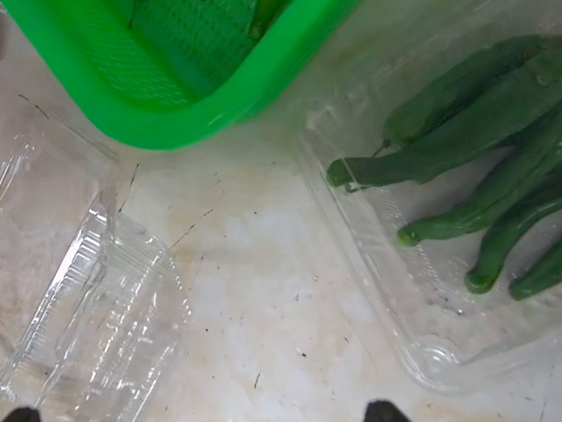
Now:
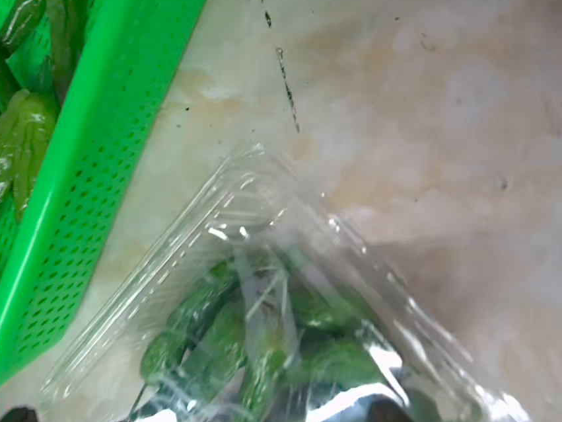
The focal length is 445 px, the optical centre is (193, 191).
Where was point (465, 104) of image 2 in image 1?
out of view
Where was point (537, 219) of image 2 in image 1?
out of view
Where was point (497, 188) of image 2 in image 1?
out of view
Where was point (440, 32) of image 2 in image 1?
out of view
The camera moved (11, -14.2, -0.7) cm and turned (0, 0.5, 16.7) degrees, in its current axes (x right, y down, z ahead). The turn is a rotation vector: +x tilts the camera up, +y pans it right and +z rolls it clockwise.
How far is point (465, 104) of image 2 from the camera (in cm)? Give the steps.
Same point in image 1: out of view, so can't triangulate
Depth ≈ 19.0 cm
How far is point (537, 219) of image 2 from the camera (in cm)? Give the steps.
Same point in image 1: out of view, so can't triangulate
Depth ≈ 17.7 cm
